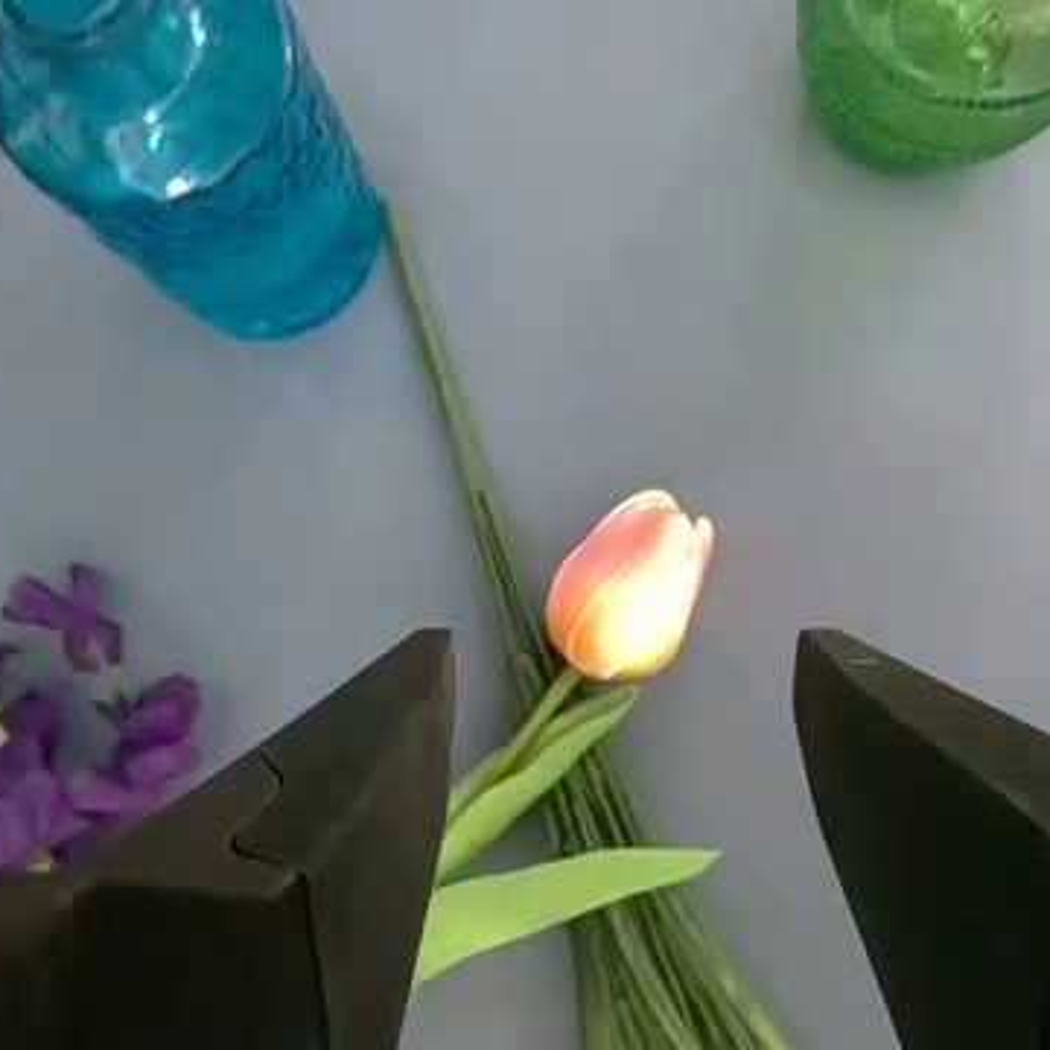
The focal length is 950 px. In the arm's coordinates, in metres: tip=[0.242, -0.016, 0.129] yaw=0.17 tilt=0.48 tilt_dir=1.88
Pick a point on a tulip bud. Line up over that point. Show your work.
Tulip bud: at (631, 573)
Going straight down, the gripper lands at: (640, 656)
Error right in the image: about -0.003 m
Error up in the image: about 0.020 m
Image right, in the arm's axes = (cos(yaw), sin(yaw)) = (cos(0.17), sin(0.17)) = (0.986, 0.169)
Image up, in the arm's axes = (-sin(yaw), cos(yaw)) = (-0.169, 0.986)
Move = error right * image right + error up * image up = -0.003 * (0.986, 0.169) + 0.020 * (-0.169, 0.986) = (-0.006, 0.019) m
Target = tip + move = (0.242, -0.016) + (-0.006, 0.019) = (0.236, 0.003) m
Length of the move = sqrt((-0.006)^2 + 0.019^2) = 0.01992 m
Lined up already (within 0.02 m)? 0.01992 < 0.02, so yes
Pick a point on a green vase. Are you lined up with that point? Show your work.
Green vase: at (949, 77)
Going straight down, the gripper lands at: (640, 656)
Error right in the image: about 0.066 m
Error up in the image: about 0.124 m
Image right, in the arm's axes = (cos(yaw), sin(yaw)) = (cos(0.17), sin(0.17)) = (0.986, 0.169)
Image up, in the arm's axes = (-sin(yaw), cos(yaw)) = (-0.169, 0.986)
Move = error right * image right + error up * image up = 0.066 * (0.986, 0.169) + 0.124 * (-0.169, 0.986) = (0.044, 0.133) m
Target = tip + move = (0.242, -0.016) + (0.044, 0.133) = (0.286, 0.117) m
Length of the move = sqrt(0.044^2 + 0.133^2) = 0.140 m
Lined up (within 0.02 m)? 0.140 >= 0.02, so no
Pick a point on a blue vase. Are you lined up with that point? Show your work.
Blue vase: at (164, 118)
Going straight down, the gripper lands at: (640, 656)
Error right in the image: about -0.088 m
Error up in the image: about 0.098 m
Image right, in the arm's axes = (cos(yaw), sin(yaw)) = (cos(0.17), sin(0.17)) = (0.986, 0.169)
Image up, in the arm's axes = (-sin(yaw), cos(yaw)) = (-0.169, 0.986)
Move = error right * image right + error up * image up = -0.088 * (0.986, 0.169) + 0.098 * (-0.169, 0.986) = (-0.103, 0.082) m
Target = tip + move = (0.242, -0.016) + (-0.103, 0.082) = (0.139, 0.066) m
Length of the move = sqrt((-0.103)^2 + 0.082^2) = 0.132 m
Lined up (within 0.02 m)? 0.132 >= 0.02, so no
